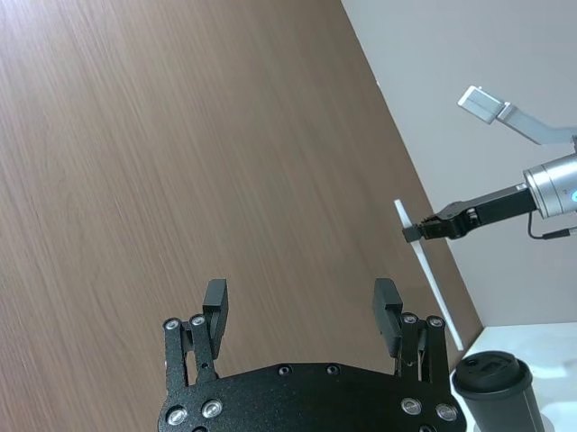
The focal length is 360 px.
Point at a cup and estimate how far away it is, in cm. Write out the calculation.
Location: (496, 396)
Opposite edges: (465, 401), (531, 387)
Apparent span = sqrt((531 - 465)^2 + (401 - 387)^2) = 67 px
Actual span: about 7.3 cm
Depth = focal length * actual span / apparent span = 360 * 7.3 / 67 = 39.2 cm
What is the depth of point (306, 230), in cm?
52.9
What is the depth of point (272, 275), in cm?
47.0
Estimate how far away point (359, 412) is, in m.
0.113
